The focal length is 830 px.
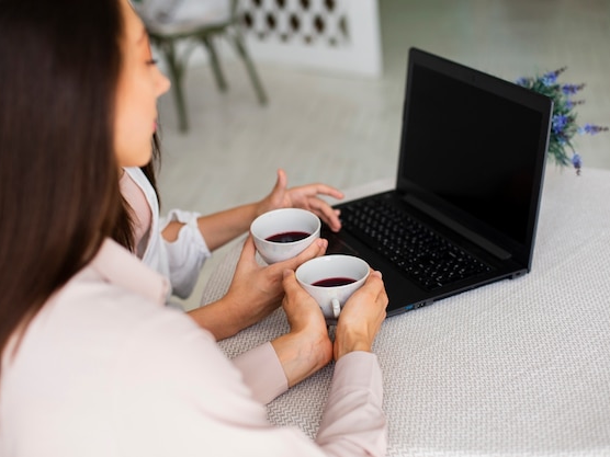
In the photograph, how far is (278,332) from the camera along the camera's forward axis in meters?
1.19

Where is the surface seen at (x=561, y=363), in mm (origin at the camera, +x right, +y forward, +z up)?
(317, 1024, -167)

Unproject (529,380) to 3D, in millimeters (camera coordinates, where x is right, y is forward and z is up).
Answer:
(272, 1002, -185)

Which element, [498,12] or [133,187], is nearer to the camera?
[133,187]

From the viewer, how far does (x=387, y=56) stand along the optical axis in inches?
182

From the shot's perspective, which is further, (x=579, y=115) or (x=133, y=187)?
(x=579, y=115)

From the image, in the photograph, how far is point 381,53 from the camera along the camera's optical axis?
4.67 m

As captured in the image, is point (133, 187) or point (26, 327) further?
point (133, 187)

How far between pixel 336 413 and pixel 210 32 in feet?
10.0

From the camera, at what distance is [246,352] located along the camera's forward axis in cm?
110

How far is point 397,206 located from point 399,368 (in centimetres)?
48

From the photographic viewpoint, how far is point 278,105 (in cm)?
409

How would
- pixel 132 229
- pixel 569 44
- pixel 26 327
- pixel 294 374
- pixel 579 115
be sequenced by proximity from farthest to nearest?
1. pixel 569 44
2. pixel 579 115
3. pixel 132 229
4. pixel 294 374
5. pixel 26 327

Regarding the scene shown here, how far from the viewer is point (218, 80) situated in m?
4.35

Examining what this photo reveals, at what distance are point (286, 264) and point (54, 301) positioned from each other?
0.46 meters

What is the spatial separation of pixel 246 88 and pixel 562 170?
3.01 metres

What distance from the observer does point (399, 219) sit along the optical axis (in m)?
1.43

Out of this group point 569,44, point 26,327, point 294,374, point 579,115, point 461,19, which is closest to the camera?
point 26,327

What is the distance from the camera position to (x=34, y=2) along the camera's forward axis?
2.36 ft

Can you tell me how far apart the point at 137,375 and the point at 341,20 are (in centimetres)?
376

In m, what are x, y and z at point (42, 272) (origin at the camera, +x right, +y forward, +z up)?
(-0.24, 0.76, -0.04)

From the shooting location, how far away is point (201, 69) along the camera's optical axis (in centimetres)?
475

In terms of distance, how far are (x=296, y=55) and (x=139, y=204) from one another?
3343 millimetres
